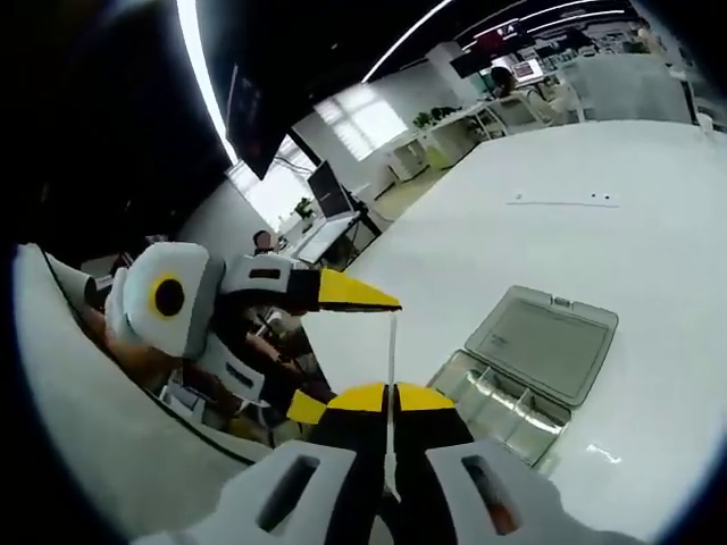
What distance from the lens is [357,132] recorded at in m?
4.284

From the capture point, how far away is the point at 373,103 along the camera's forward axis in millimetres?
4177

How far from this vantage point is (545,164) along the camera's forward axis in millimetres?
519

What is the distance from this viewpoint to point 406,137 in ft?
14.508

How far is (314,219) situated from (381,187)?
231.0 cm

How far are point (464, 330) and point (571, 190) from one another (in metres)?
0.403

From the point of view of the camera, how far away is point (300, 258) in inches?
40.34

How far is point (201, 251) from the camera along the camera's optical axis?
12.2 centimetres

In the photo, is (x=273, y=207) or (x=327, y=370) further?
(x=273, y=207)

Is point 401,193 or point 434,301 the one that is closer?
point 434,301

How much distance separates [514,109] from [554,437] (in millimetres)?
2120

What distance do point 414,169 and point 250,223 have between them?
3314 millimetres

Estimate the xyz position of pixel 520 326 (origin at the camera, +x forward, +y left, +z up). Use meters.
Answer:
(0.263, -0.176, -0.064)

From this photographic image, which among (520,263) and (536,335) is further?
(520,263)

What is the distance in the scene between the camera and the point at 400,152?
4.334 m

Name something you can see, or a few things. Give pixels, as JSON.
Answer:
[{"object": "thin clear divider", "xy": [391, 354]}, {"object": "broad white table", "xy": [636, 226]}, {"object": "clear plastic compartment box", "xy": [506, 396]}, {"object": "open clear fixture", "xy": [517, 375]}]

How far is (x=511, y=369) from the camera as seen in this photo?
0.228m

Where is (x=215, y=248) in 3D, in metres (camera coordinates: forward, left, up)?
(3.535, 2.987, 0.501)
